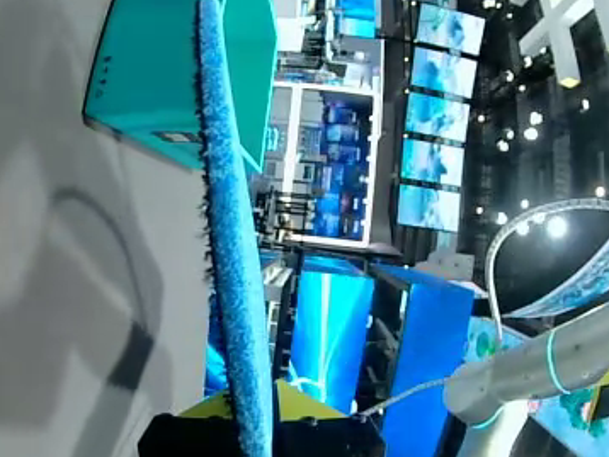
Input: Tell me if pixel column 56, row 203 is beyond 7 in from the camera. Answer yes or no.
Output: yes
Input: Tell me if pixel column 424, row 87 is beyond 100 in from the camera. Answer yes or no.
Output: yes
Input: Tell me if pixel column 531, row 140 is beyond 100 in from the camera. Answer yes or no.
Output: yes
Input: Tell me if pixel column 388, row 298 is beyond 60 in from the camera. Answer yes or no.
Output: yes
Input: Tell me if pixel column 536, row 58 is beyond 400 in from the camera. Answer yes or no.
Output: no
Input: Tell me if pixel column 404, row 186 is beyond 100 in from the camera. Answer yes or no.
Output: yes
